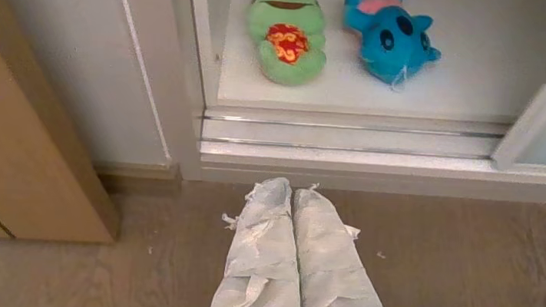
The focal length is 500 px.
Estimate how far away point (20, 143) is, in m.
0.506
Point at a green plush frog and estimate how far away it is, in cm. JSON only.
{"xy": [285, 18], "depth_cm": 76.9}
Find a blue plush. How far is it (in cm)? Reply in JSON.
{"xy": [397, 50], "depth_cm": 73.4}
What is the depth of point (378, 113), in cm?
78.0
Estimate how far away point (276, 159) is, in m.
0.761
